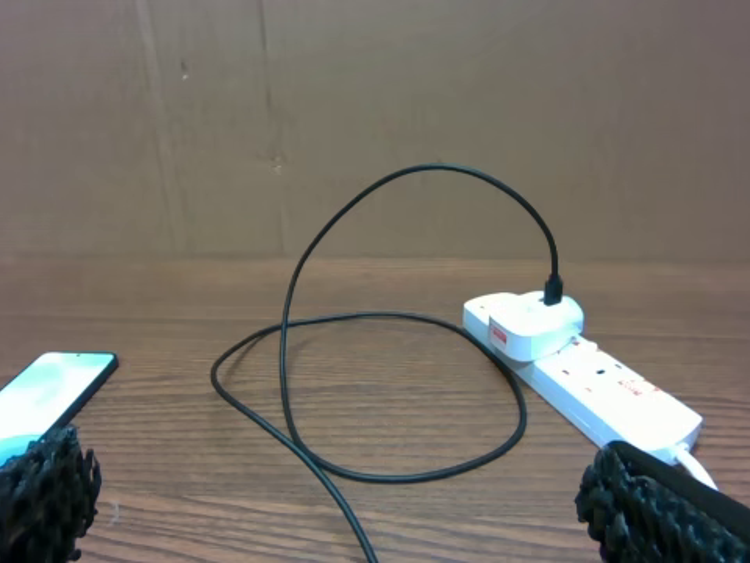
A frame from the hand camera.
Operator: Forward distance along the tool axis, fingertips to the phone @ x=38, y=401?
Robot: ~24.5 cm.
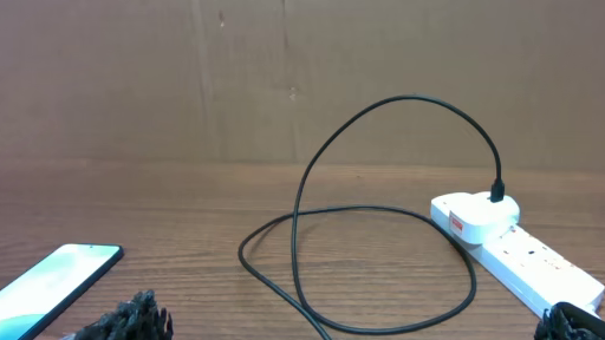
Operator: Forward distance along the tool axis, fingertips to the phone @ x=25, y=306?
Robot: ~19.0 cm.
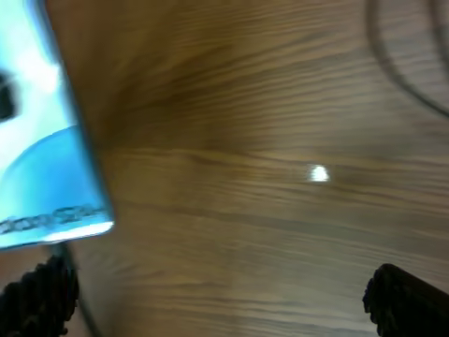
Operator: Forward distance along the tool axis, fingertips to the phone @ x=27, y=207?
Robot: ~6.1 cm.
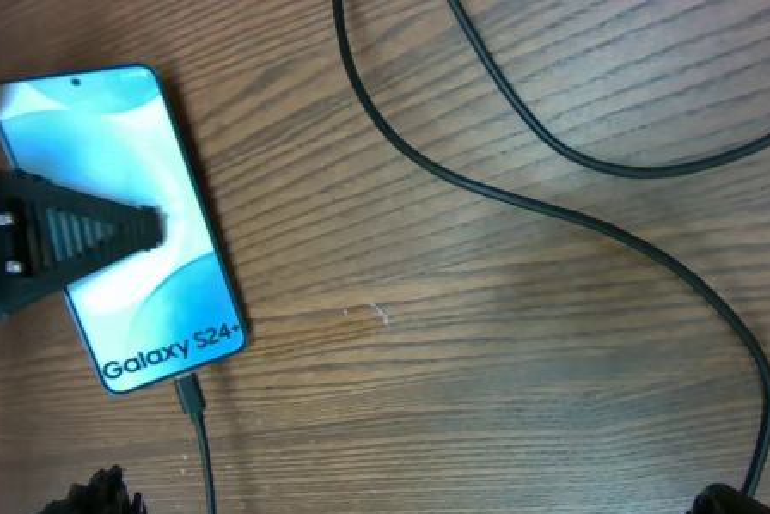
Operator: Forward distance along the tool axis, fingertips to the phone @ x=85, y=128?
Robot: ~21.8 cm.
